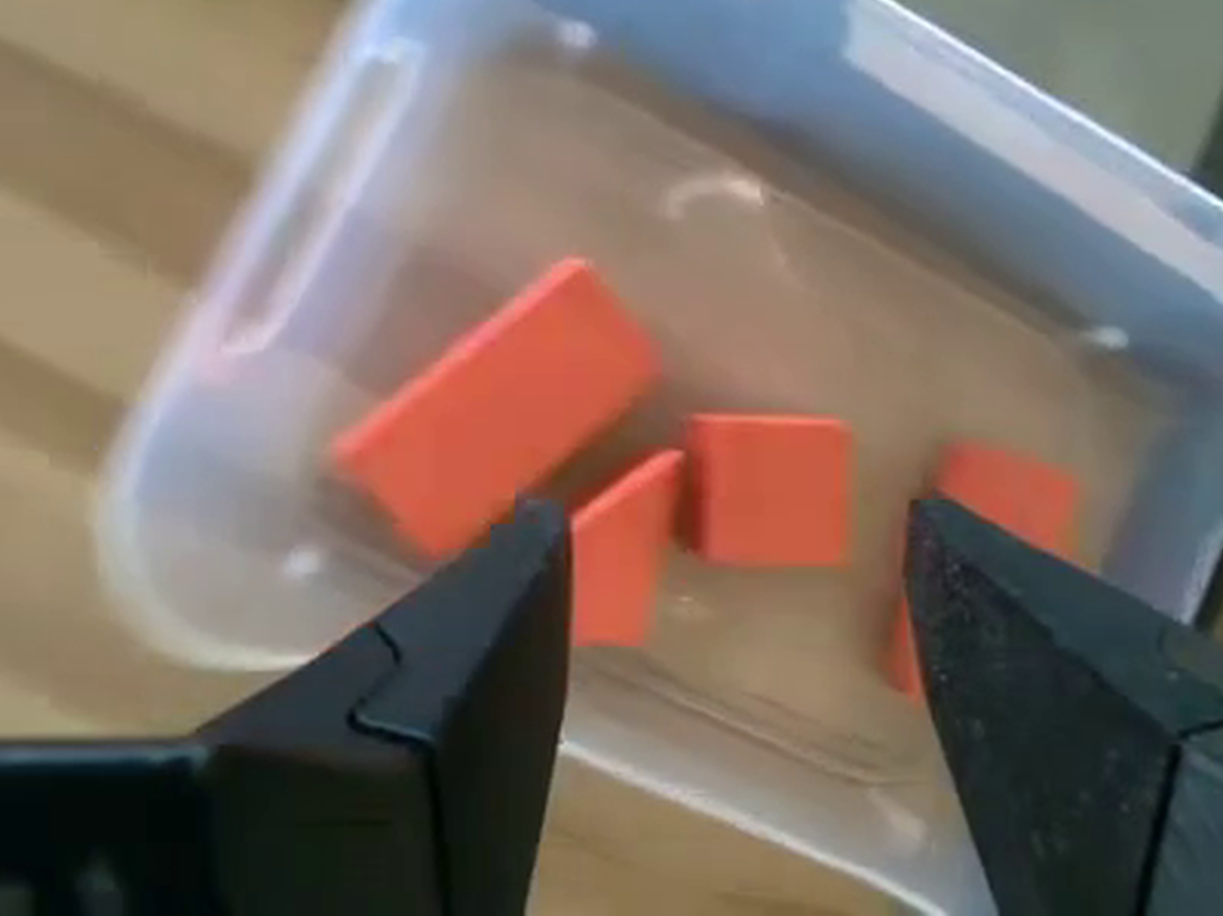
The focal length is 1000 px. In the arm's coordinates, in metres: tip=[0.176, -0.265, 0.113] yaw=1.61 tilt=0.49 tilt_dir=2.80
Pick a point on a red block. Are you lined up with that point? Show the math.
Red block: at (620, 528)
Where the gripper would land: (620, 498)
Gap right in the image: about 0.000 m
Gap up in the image: about -0.006 m
Image right, in the arm's axes = (cos(yaw), sin(yaw)) = (cos(1.61), sin(1.61)) = (-0.039, 0.999)
Image up, in the arm's axes = (-sin(yaw), cos(yaw)) = (-0.999, -0.039)
Move = gap right * image right + gap up * image up = 0.000 * (-0.039, 0.999) + (-0.006) * (-0.999, -0.039) = (0.006, 0.000) m
New position = tip + move = (0.176, -0.265) + (0.006, 0.000) = (0.182, -0.265) m
Length of the move = sqrt(0.006^2 + 0.000^2) = 0.006 m
Lined up (within 0.02 m)? 0.006 < 0.02, so yes
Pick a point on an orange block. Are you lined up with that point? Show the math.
Orange block: at (537, 378)
Where the gripper would land: (620, 498)
Gap right in the image: about -0.017 m
Gap up in the image: about 0.024 m
Image right, in the arm's axes = (cos(yaw), sin(yaw)) = (cos(1.61), sin(1.61)) = (-0.039, 0.999)
Image up, in the arm's axes = (-sin(yaw), cos(yaw)) = (-0.999, -0.039)
Move = gap right * image right + gap up * image up = -0.017 * (-0.039, 0.999) + 0.024 * (-0.999, -0.039) = (-0.023, -0.018) m
New position = tip + move = (0.176, -0.265) + (-0.023, -0.018) = (0.153, -0.283) m
Length of the move = sqrt((-0.023)^2 + (-0.018)^2) = 0.029 m
Lined up (within 0.02 m)? 0.029 >= 0.02, so no
